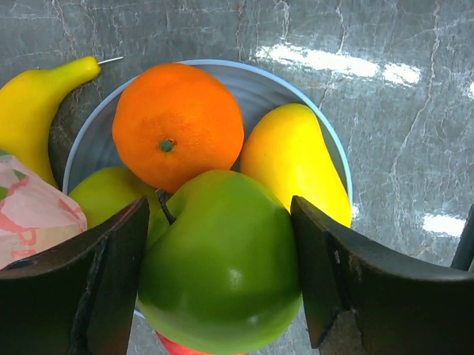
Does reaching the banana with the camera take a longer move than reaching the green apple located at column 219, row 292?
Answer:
Yes
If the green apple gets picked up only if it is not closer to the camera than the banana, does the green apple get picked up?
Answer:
No
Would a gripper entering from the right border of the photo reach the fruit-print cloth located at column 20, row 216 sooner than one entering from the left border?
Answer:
No
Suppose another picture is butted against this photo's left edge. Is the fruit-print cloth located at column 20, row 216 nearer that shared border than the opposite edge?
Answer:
Yes
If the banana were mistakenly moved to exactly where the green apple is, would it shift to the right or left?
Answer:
Right
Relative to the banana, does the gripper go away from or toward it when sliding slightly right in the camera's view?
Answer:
Away from
